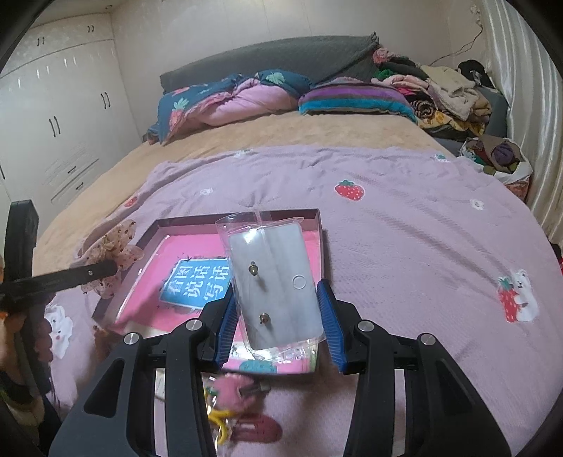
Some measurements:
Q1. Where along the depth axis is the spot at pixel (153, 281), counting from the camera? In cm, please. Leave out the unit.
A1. 29.6

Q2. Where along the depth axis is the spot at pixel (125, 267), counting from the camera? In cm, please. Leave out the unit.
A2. 20.6

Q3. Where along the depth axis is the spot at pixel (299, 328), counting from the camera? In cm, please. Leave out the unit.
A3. 10.6

